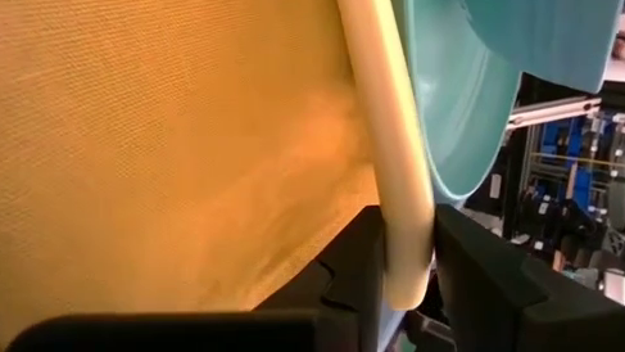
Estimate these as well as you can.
Prompt: Report the pale yellow handle at (368,19)'s offset above or below the gripper's aim line in the gripper frame.
1) up by 5.0 centimeters
2) down by 5.0 centimeters
Response: 1) up by 5.0 centimeters

Prompt: From where this photo was taken, how far away is the pale yellow handle at (368,19)?
1) 9.4 centimeters
2) 25.2 centimeters
3) 15.4 centimeters
Response: 1) 9.4 centimeters

